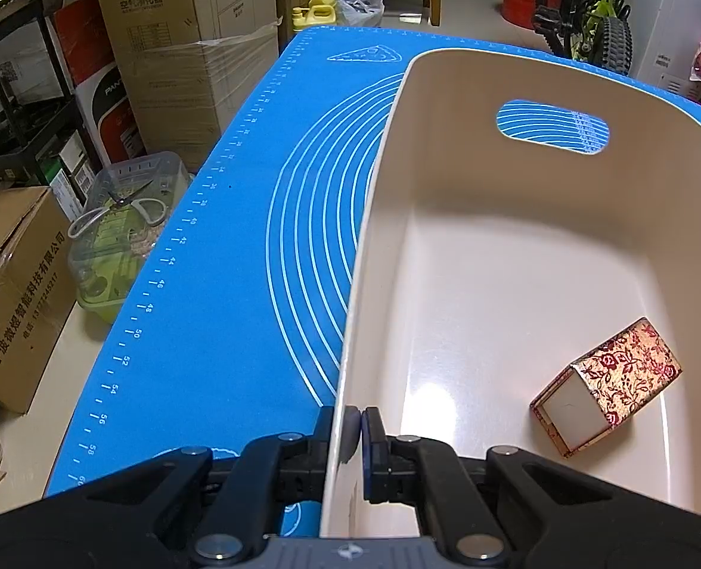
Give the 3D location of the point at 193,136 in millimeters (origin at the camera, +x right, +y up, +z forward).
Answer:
(-366, 351, 956)

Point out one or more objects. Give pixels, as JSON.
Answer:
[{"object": "bin", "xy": [350, 339]}]

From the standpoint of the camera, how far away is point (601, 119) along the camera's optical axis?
0.25 m

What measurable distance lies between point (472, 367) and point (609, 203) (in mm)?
169

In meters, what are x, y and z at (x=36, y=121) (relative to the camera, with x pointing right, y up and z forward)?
(-0.675, 0.364, 0.738)

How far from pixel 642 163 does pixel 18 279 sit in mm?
893

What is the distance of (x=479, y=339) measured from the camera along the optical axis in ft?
0.81

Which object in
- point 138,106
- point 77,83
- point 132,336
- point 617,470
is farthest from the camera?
point 138,106

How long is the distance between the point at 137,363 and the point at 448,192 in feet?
0.77

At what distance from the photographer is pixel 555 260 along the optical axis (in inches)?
11.27

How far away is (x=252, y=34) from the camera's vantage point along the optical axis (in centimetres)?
90.4

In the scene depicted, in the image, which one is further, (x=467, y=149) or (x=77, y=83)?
(x=77, y=83)

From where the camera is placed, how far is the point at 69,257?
27.27 inches

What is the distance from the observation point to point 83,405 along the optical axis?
224mm

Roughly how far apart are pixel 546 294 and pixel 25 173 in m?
0.99

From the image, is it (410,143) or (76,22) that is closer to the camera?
(410,143)

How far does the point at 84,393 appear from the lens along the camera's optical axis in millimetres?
229

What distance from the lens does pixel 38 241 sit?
68.8 centimetres
